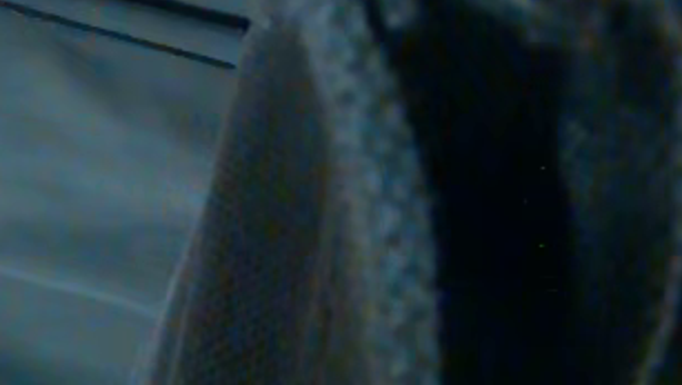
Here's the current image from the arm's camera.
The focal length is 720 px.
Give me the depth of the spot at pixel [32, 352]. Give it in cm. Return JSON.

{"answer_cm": 18.7}

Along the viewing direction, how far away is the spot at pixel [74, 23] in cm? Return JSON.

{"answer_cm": 16.4}

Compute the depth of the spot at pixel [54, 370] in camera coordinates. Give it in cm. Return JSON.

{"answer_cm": 18.8}

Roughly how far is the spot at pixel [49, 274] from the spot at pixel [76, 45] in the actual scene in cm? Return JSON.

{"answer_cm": 6.0}

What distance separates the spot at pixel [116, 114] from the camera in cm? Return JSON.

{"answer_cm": 16.6}

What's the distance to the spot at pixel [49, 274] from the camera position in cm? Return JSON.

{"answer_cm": 17.9}

